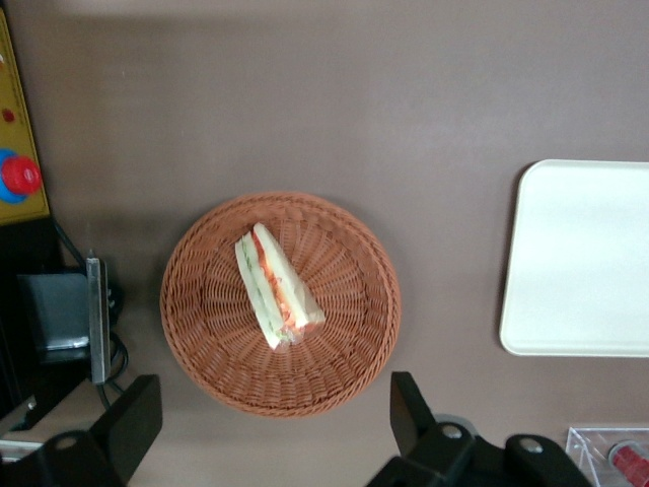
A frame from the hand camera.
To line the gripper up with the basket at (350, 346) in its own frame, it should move 4.6 centimeters to the right and 14.1 centimeters down.
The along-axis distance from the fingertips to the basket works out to 35.2 centimeters.
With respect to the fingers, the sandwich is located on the left.
